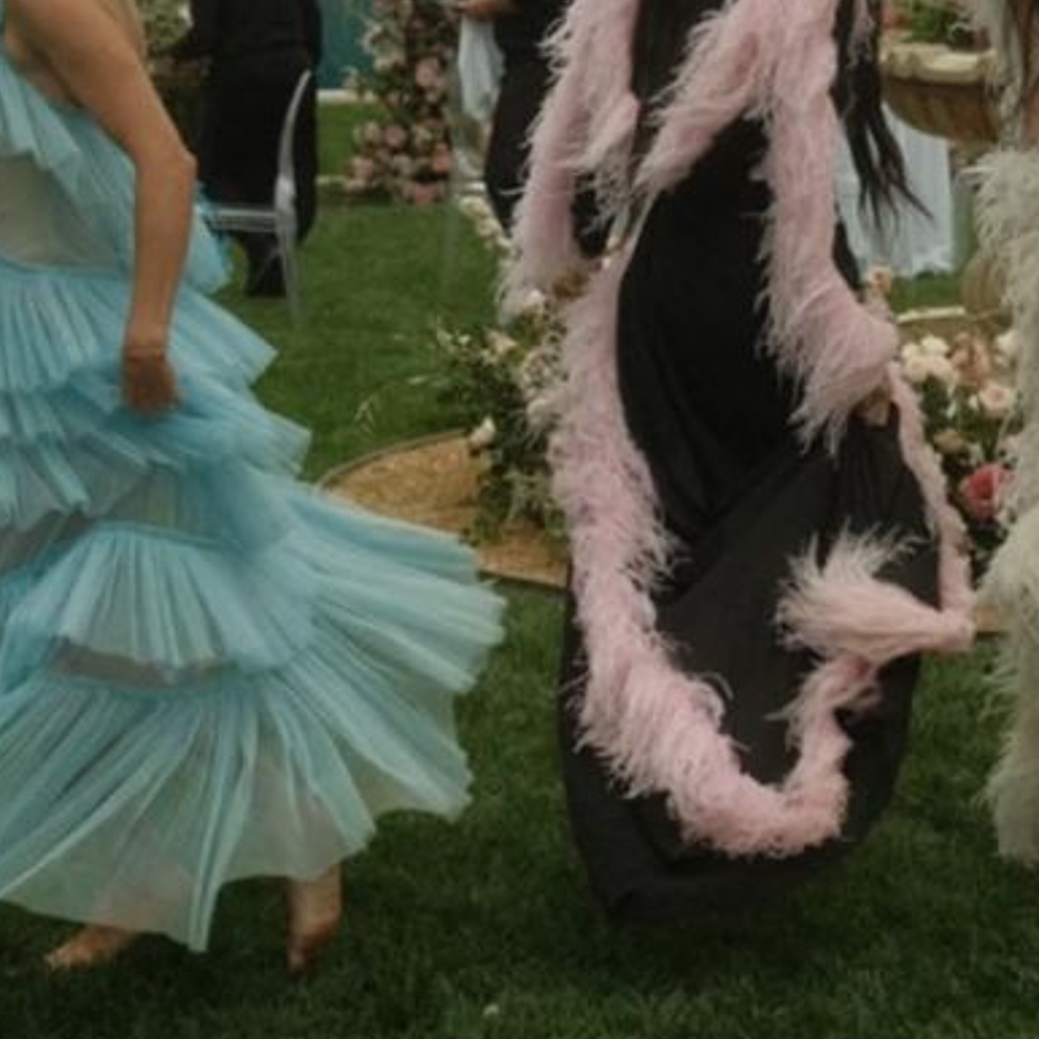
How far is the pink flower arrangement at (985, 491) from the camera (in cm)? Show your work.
Opposite edges: (986, 462), (986, 521)
Actual size ≈ 13.5 cm
Size in pixels = 521 − 462 = 59 px
Focal length ≈ 2730 px
Distance = focal length × actual size ÷ size in pixels = 2730 × 13.5 ÷ 59 = 624.7 cm
